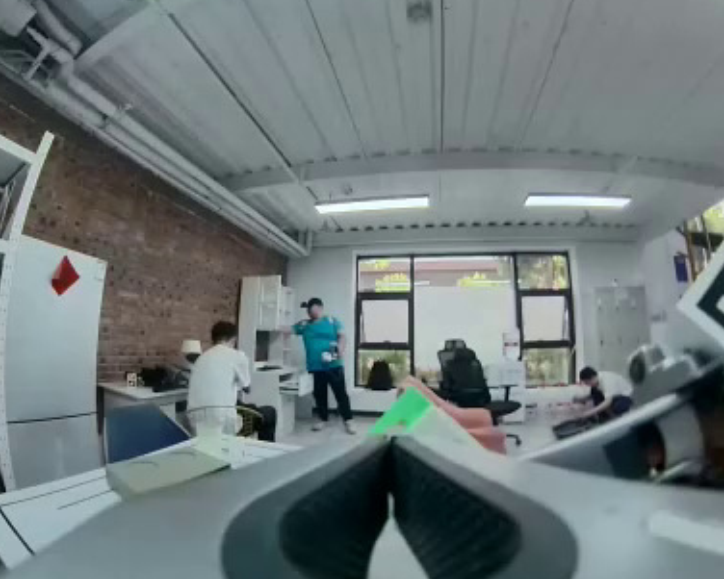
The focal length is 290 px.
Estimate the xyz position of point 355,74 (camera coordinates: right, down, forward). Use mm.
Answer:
(-67, -1520, 1780)

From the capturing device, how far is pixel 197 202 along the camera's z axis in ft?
9.434

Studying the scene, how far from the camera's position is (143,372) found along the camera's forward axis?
187.2 centimetres

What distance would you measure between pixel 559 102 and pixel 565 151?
28.85 inches

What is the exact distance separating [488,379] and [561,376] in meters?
1.513

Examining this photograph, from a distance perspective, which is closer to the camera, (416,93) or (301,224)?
(416,93)

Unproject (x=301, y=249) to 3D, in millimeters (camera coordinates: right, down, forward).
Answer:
(-924, -616, 4367)

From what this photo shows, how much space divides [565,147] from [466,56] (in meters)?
1.497

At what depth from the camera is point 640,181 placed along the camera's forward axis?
8.372ft

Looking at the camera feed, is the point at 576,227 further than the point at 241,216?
Yes

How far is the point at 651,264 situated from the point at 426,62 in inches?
183.89

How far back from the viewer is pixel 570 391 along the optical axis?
11.186ft

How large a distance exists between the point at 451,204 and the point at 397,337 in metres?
2.226

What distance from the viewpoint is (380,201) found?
2871mm

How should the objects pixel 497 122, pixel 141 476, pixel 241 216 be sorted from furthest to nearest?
pixel 241 216
pixel 497 122
pixel 141 476

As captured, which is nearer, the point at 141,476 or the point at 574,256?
the point at 141,476

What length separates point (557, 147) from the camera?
2.312m

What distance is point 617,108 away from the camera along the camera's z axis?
5.426 feet

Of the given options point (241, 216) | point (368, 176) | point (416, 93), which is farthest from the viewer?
point (241, 216)

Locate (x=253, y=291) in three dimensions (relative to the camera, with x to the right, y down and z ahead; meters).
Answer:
(-1.368, 0.022, 3.556)

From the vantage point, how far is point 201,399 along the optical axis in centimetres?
170.6

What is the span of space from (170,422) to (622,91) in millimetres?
3640

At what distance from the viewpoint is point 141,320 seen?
218.8cm
